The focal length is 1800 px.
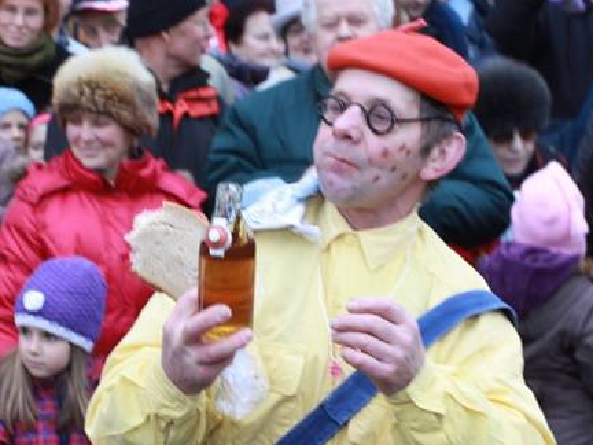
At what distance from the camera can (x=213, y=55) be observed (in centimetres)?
779

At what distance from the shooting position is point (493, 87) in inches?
246

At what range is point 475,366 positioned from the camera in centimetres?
304

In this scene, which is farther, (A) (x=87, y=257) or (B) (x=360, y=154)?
(A) (x=87, y=257)

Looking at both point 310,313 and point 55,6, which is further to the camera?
point 55,6

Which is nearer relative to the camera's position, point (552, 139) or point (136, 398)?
point (136, 398)

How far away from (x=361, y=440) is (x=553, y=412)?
294 centimetres

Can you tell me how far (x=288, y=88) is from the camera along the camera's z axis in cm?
522

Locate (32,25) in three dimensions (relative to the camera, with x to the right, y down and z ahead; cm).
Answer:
(-104, -77, 703)

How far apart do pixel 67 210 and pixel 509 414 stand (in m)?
2.81

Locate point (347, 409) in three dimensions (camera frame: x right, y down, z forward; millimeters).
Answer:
(86, 315, 3028)

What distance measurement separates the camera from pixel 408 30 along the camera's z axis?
332cm

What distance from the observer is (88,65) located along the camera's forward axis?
555 centimetres

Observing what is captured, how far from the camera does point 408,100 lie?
3114 mm

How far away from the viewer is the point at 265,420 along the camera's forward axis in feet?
10.1

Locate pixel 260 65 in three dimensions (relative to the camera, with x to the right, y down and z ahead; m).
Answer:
(-0.16, -0.71, 8.16)

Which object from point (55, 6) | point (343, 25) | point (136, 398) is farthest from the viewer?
point (55, 6)

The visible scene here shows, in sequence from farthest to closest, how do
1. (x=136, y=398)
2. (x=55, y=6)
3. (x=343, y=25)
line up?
(x=55, y=6)
(x=343, y=25)
(x=136, y=398)

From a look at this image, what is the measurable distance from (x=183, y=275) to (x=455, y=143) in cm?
56

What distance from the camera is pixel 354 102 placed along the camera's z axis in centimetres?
309

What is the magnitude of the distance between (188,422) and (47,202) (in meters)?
2.71

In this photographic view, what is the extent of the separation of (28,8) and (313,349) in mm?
4209

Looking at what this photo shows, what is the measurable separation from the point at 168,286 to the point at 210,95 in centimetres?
341
